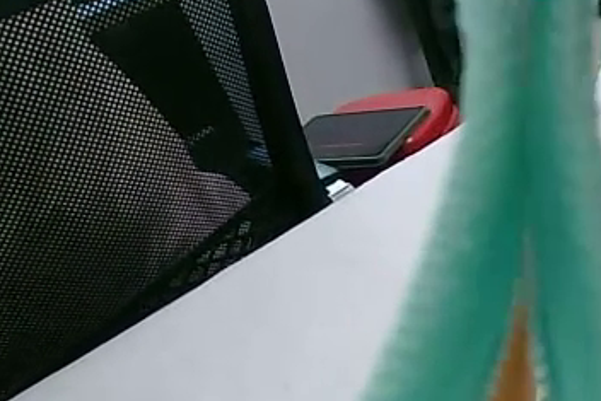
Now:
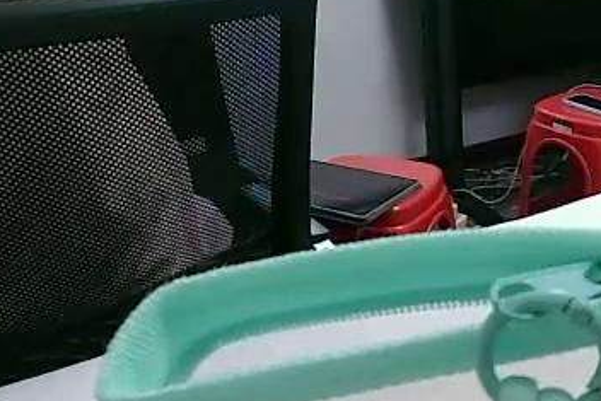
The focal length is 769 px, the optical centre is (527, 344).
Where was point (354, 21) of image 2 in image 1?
out of view
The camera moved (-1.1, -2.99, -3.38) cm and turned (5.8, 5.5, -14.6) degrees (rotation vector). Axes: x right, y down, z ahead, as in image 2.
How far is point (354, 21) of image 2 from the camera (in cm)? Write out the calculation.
In image 1: out of view, so can't triangulate
Depth by eye: about 215.2 cm
